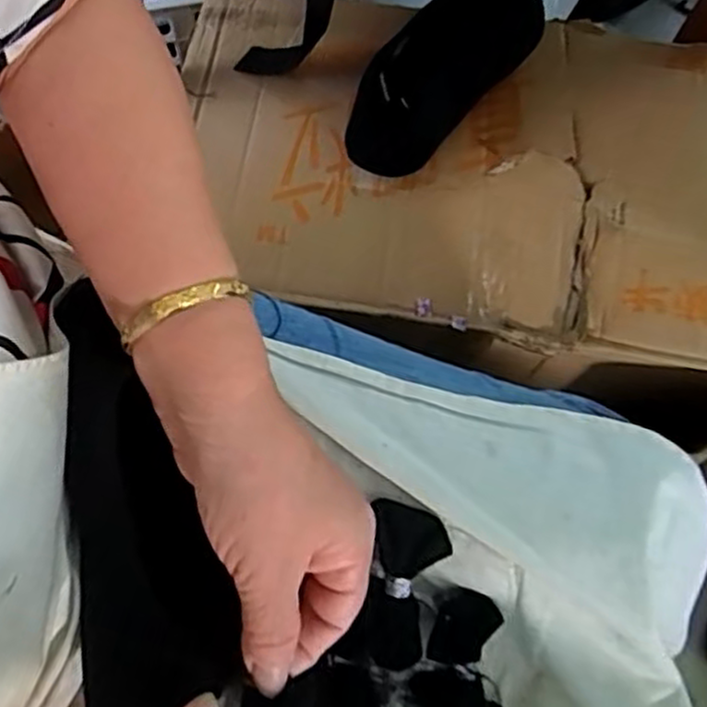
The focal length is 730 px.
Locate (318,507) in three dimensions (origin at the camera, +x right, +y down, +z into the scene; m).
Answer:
(-0.016, 0.056, 0.311)

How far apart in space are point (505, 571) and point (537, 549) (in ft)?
0.075

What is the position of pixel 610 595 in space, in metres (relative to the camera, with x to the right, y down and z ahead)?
(0.116, 0.105, 0.394)

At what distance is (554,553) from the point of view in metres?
0.393

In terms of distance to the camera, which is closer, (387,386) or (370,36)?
(387,386)

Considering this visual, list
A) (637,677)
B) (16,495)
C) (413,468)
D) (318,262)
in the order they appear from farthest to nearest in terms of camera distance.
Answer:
(318,262) > (637,677) > (413,468) > (16,495)

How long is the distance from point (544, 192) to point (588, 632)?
0.319 metres

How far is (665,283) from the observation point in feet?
1.972

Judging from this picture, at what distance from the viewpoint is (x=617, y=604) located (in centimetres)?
39.6

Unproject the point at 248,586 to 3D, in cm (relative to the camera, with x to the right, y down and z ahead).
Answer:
(-4.3, 8.5, 30.8)

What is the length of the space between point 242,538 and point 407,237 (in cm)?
34.9

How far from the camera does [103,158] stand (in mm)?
283

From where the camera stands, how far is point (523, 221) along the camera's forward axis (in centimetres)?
59.6

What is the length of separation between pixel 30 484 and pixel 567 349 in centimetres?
43.0

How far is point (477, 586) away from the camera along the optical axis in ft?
1.361

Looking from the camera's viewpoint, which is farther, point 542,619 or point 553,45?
point 553,45

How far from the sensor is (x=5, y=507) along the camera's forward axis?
0.284 m

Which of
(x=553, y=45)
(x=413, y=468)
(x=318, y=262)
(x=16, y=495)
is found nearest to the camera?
(x=16, y=495)

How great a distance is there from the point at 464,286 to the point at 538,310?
6.0 centimetres

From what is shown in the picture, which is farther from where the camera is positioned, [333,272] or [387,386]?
[333,272]

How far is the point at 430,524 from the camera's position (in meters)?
0.400

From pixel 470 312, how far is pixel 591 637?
0.244m

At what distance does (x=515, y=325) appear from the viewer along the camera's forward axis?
0.605m
